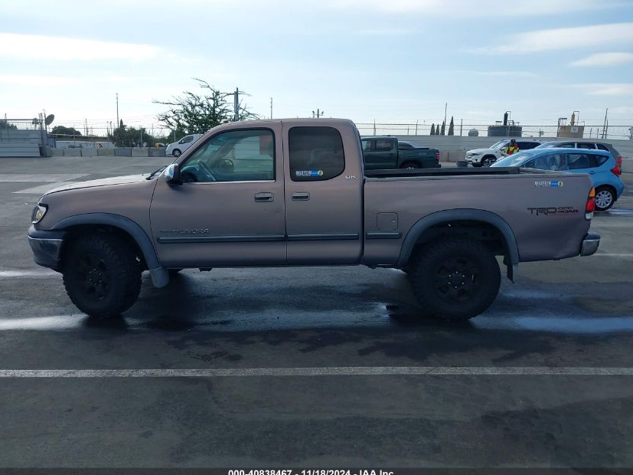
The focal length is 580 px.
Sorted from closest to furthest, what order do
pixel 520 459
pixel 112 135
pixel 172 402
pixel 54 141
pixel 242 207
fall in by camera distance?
pixel 520 459, pixel 172 402, pixel 242 207, pixel 54 141, pixel 112 135

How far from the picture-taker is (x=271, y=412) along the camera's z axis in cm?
403

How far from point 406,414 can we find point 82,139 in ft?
229

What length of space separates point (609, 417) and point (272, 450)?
2.32 m

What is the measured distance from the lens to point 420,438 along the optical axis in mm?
3690

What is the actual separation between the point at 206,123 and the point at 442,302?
39.5 m

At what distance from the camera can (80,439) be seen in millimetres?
3701

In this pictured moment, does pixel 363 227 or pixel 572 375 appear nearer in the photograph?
pixel 572 375

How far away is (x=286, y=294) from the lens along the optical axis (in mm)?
7022

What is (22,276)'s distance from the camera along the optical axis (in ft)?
25.5

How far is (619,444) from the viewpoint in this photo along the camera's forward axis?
3.62m

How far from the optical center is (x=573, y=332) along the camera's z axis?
568cm

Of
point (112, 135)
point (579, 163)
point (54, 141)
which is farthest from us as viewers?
point (112, 135)

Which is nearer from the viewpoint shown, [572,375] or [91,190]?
[572,375]

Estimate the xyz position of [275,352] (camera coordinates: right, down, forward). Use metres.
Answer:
(-0.36, 1.03, 5.16)

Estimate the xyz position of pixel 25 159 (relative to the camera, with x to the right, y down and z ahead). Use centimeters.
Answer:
(-1745, -466, 3458)

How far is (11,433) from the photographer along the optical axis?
3782mm

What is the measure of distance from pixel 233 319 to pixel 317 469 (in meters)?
2.92

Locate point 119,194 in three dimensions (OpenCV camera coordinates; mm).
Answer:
(-1959, -422, 5721)

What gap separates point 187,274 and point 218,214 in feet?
8.55

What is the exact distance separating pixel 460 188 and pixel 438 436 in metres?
2.69

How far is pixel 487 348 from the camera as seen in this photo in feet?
17.2

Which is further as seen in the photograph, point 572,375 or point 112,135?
point 112,135
